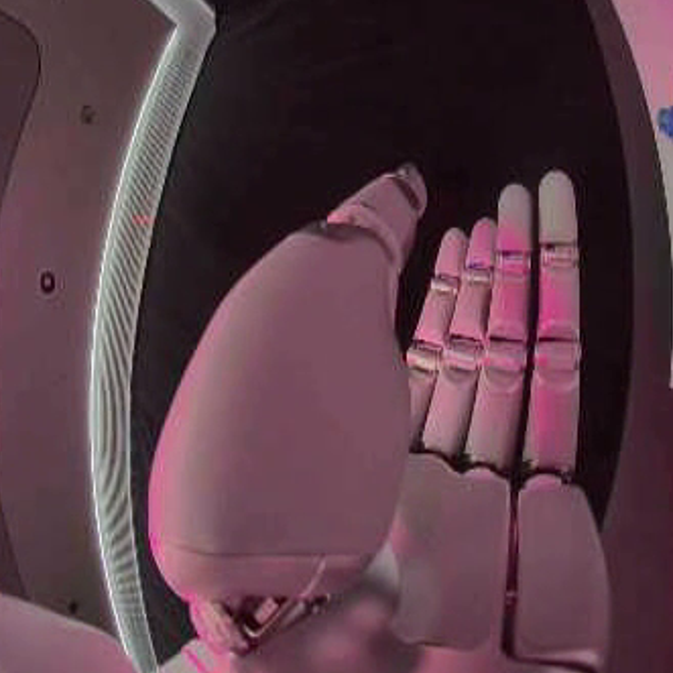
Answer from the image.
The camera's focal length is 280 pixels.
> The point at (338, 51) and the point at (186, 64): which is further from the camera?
point at (186, 64)
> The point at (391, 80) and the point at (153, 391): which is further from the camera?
point at (153, 391)
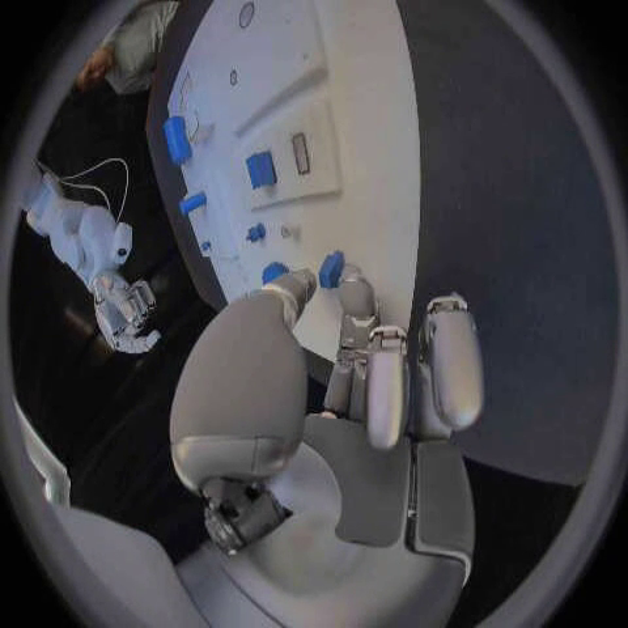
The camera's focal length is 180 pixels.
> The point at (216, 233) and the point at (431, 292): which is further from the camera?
point at (216, 233)
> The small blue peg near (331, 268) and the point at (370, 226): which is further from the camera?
small blue peg near (331, 268)
